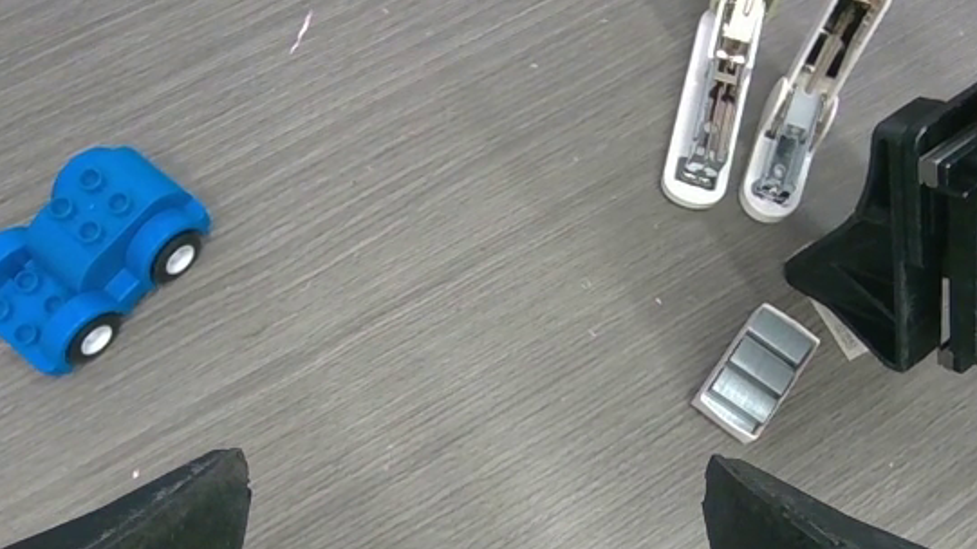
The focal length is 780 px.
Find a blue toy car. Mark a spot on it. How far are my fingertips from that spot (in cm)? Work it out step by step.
Where the fingertips would meet: pixel (470, 466), depth ~ 14.9 cm
Blue toy car: pixel (64, 273), depth ~ 30.7 cm
Forward = object depth - fingertip depth = 30.7 - 14.9 = 15.8 cm
Right of the fingertips ~ -16.4 cm
Down from the fingertips ~ -5.7 cm
Total distance = sqrt(forward**2 + right**2 + down**2) = sqrt(15.8**2 + (-16.4)**2 + (-5.7)**2) = 23.5 cm
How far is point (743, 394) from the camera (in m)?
0.328
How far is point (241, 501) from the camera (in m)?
0.145
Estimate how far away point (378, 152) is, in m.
0.359
